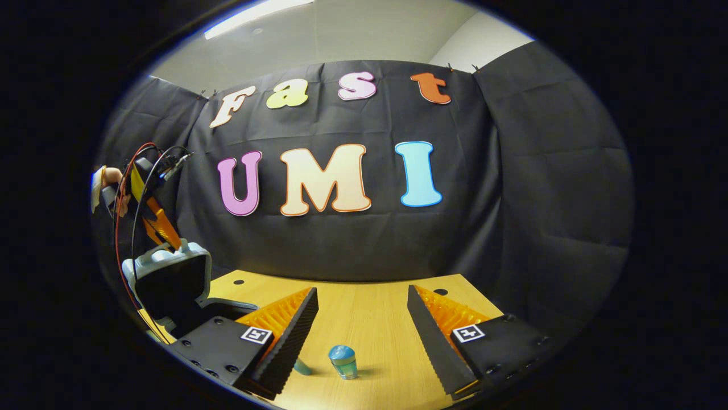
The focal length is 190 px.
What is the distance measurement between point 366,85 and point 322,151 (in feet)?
1.79

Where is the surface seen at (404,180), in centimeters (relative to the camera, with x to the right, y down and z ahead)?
(16.8, -14.1, 74.0)

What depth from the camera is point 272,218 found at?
708mm

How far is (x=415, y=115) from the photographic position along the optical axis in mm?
780

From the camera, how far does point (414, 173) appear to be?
29.28 inches

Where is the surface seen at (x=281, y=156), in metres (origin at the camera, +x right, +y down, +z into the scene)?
(-0.372, -0.276, 0.727)

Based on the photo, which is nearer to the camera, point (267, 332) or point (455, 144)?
point (267, 332)

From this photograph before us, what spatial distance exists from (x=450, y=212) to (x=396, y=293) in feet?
1.45

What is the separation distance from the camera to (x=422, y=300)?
11.7 centimetres

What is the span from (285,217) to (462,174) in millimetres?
817

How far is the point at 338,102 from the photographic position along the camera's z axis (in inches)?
30.90

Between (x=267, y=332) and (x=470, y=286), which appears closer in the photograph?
(x=267, y=332)

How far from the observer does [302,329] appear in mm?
95

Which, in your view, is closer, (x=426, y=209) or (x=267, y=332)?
(x=267, y=332)

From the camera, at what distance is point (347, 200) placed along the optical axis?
721mm

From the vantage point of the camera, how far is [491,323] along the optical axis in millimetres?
62

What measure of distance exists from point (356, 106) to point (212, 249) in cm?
116.2
